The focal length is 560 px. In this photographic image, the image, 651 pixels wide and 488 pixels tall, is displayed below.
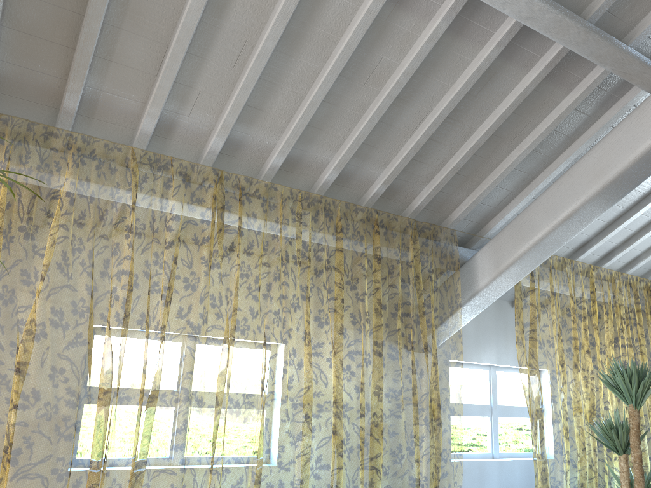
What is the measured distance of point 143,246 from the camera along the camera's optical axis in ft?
28.8

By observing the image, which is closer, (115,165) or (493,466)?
(493,466)

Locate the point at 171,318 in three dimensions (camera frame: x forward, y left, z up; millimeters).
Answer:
(8921, 2429, -1172)

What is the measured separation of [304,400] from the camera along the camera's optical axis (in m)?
11.8

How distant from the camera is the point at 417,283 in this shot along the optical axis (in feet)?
47.6

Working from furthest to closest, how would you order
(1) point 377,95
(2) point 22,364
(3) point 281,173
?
(2) point 22,364 → (3) point 281,173 → (1) point 377,95

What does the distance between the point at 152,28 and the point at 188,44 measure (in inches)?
7.6

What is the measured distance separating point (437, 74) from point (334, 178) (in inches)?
38.9

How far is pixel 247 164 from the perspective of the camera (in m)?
3.80

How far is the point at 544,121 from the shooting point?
4017mm

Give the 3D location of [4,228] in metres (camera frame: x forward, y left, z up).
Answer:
(8.75, 4.99, 0.24)

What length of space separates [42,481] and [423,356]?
5.86 m

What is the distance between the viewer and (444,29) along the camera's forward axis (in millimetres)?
3204

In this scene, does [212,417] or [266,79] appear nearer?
[266,79]

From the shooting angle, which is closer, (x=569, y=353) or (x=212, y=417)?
(x=212, y=417)

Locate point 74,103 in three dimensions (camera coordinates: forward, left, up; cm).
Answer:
(311, 138, 78)

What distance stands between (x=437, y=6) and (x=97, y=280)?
735 cm

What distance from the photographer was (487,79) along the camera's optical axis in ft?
11.9

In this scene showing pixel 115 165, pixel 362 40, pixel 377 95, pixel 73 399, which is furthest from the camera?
pixel 115 165

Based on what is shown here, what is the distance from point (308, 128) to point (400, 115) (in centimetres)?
62

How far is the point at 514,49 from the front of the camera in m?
3.49

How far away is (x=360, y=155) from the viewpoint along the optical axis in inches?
155

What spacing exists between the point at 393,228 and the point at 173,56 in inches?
279
